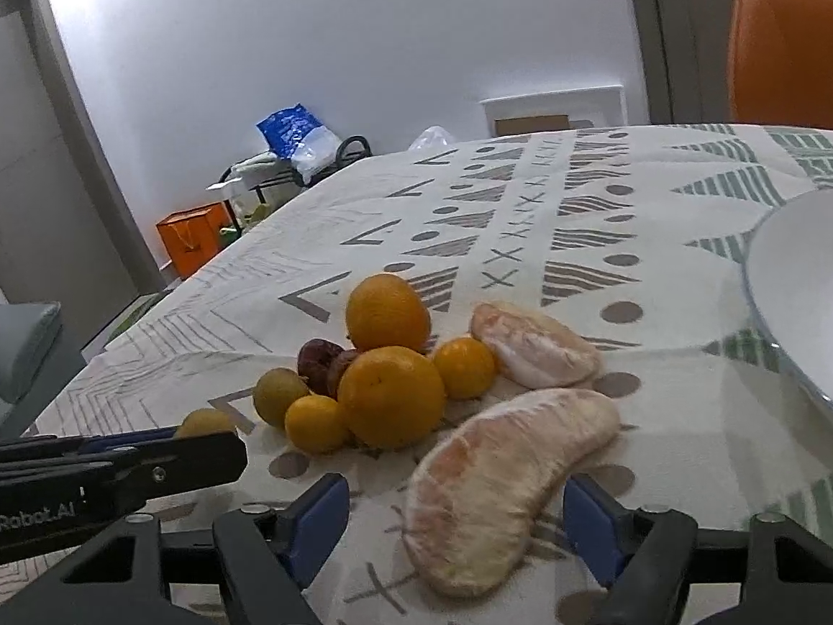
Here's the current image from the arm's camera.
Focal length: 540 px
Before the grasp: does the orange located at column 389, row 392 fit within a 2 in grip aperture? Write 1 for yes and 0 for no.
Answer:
1
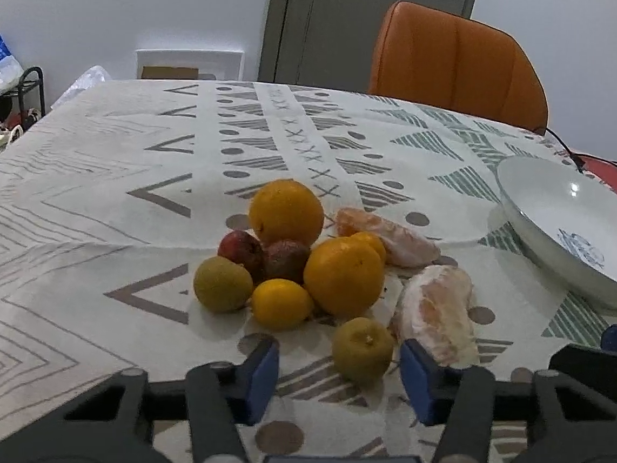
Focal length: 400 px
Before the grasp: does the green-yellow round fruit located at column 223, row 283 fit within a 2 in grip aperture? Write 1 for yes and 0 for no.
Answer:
1
